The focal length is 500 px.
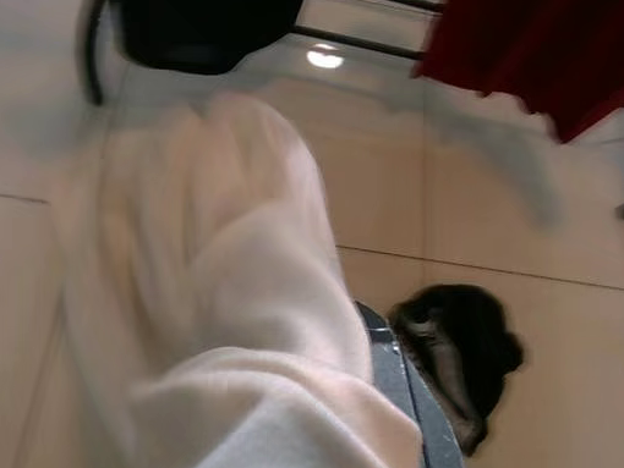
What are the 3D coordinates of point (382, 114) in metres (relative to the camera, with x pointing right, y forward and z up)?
(0.133, 0.952, 0.227)

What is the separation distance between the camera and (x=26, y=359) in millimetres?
705

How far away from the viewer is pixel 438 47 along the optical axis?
30.81 inches

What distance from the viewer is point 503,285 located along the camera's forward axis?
33.86 inches

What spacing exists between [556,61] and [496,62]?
89 mm

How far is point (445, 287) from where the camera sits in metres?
0.819

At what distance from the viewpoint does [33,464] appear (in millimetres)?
662

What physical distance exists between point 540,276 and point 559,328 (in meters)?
0.094

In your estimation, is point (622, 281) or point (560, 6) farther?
point (622, 281)

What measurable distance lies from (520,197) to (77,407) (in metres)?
0.828

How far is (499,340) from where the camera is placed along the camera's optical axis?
0.802 metres

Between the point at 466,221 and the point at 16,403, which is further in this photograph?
the point at 466,221

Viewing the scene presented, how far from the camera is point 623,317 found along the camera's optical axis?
2.876 feet

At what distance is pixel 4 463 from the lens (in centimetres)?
65.7

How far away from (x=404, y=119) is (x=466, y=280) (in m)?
0.328

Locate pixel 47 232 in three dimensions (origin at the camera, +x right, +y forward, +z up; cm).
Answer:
(-42.2, 77.9, 0.1)

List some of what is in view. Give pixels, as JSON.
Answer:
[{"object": "white cloth", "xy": [220, 365]}]
